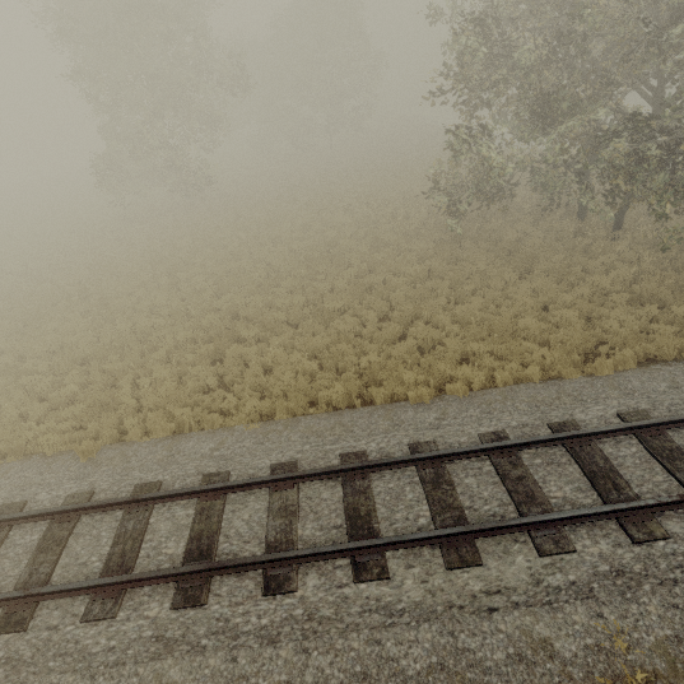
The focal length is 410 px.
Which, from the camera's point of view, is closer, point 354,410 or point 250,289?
point 354,410

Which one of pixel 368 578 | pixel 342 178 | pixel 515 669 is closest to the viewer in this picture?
pixel 515 669

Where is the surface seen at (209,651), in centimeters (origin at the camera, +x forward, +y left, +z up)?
(567, 187, -435)

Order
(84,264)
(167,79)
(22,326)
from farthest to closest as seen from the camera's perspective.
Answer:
(167,79) → (84,264) → (22,326)

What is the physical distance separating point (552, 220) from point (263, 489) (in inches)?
676

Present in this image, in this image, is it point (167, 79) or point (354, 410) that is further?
point (167, 79)

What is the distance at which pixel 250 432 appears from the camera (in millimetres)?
9285

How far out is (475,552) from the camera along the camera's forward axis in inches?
245

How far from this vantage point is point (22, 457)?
968 cm

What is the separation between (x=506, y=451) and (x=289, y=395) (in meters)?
4.97

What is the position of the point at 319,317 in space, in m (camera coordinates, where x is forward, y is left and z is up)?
(13.71, 0.78, 0.81)

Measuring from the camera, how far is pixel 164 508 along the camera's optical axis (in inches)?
299

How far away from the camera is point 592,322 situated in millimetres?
12028

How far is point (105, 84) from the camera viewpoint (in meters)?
22.6

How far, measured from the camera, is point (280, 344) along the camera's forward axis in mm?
12979

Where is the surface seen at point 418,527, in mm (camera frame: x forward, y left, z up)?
(6709, -1248, -3054)

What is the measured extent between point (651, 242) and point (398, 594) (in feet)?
53.5
